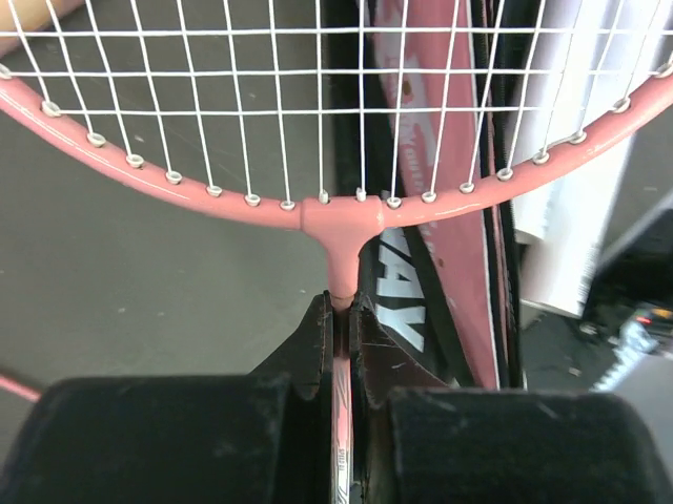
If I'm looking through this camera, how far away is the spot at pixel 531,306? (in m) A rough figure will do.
0.47 metres
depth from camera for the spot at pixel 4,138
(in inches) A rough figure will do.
14 inches
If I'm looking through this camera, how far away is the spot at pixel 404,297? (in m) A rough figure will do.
0.41 metres
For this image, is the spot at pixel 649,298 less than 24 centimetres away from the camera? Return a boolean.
false
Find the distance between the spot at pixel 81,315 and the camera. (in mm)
368 millimetres
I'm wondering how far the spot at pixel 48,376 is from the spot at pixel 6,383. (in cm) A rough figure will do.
3 centimetres
